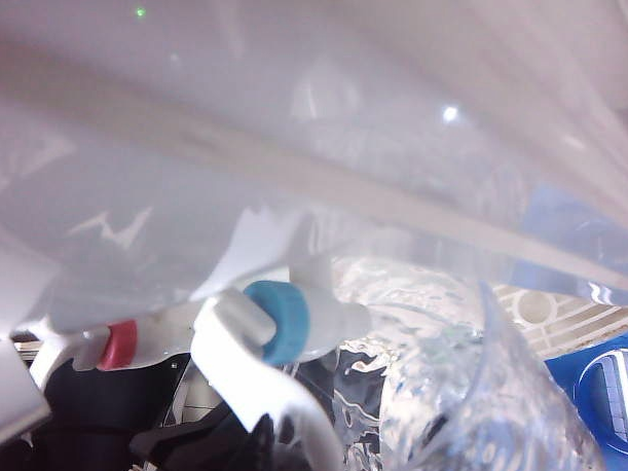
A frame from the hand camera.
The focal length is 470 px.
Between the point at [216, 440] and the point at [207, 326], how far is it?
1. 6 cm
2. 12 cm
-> 1.
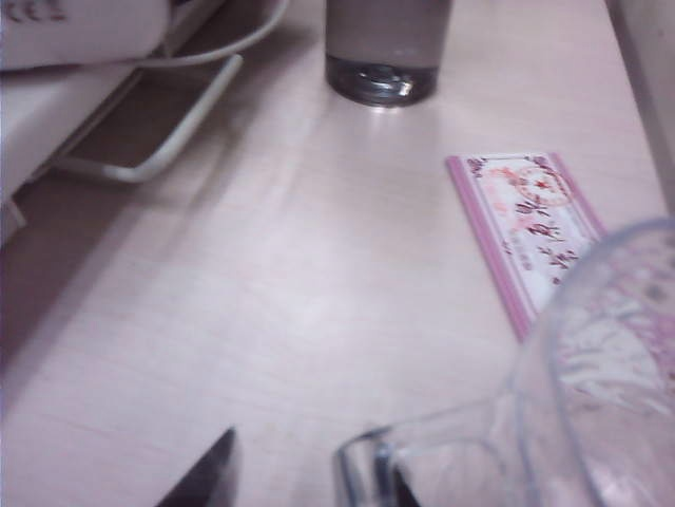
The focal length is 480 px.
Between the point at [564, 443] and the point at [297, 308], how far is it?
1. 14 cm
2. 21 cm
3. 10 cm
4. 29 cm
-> 3.
